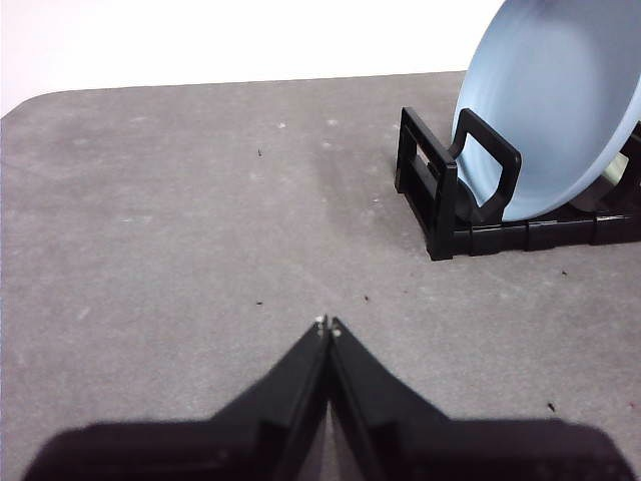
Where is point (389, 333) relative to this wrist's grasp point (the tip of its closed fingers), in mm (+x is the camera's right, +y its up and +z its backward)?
(38, -30, -146)

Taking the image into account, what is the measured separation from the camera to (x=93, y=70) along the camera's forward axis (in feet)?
2.22

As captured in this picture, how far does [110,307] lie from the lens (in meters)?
0.30

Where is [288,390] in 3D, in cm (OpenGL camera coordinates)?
(-0.8, -2.9, -8.9)

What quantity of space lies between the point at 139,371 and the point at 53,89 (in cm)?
60.4

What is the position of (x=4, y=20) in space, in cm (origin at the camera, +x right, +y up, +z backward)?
(-44.9, 30.6, -62.6)

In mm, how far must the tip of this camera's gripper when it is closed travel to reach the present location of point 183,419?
138

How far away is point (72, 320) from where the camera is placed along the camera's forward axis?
29.3cm

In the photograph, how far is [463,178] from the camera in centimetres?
39.7

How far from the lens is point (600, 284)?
31.2 centimetres

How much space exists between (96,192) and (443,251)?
0.32 meters

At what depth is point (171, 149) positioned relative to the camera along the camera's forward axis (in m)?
0.51

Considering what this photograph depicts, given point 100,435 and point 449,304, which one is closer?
point 100,435

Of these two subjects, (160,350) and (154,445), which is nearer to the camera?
(154,445)

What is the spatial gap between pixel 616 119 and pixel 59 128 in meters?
0.58

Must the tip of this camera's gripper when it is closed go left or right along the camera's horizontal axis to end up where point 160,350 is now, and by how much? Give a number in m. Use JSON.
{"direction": "left", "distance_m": 0.099}

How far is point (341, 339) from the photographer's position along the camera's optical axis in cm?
11.3

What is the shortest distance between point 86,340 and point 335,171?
0.879ft

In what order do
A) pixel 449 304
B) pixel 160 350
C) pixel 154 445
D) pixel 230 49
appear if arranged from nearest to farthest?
pixel 154 445 → pixel 160 350 → pixel 449 304 → pixel 230 49

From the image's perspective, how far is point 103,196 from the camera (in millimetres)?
421

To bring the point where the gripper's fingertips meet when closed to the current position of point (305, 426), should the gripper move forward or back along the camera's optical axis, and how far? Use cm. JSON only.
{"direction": "back", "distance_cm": 4.3}

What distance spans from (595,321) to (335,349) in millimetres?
242

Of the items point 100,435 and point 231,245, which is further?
point 231,245

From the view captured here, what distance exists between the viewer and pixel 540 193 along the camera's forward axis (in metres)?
0.32

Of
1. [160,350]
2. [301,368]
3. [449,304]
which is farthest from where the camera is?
[449,304]

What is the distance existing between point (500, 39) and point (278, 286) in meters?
0.28

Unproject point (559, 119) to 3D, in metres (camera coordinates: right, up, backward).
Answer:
(0.164, 0.086, -0.325)
